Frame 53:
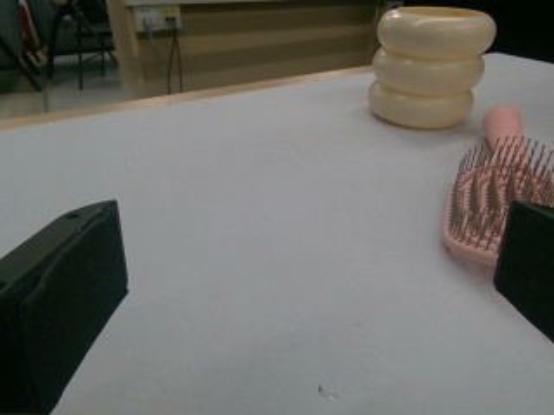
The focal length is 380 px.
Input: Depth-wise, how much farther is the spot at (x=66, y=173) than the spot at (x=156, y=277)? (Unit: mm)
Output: by 93 millimetres
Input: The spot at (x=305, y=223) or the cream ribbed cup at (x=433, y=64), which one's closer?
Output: The spot at (x=305, y=223) sits closer.
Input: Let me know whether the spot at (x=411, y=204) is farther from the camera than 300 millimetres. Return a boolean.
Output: false
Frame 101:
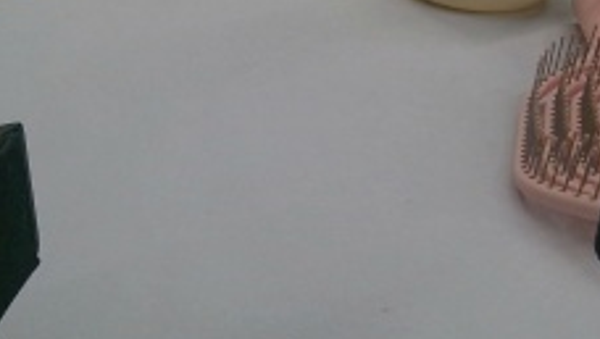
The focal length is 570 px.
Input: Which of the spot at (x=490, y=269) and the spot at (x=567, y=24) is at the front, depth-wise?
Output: The spot at (x=490, y=269) is the nearer one.
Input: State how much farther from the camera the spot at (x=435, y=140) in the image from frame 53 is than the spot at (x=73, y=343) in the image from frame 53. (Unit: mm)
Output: Approximately 273 millimetres.
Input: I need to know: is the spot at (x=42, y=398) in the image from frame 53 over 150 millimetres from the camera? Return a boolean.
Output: false
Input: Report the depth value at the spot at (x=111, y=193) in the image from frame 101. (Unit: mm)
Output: It's roughly 212 millimetres from the lens.
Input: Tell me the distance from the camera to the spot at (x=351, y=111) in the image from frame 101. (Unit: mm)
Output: Roughly 267 millimetres.
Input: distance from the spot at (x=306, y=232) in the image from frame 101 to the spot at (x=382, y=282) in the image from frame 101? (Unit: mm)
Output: It's about 32 millimetres.
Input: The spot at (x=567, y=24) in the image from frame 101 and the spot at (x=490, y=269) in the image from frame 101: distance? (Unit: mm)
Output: Around 230 millimetres.
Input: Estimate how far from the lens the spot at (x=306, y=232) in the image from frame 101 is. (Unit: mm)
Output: Roughly 200 millimetres.
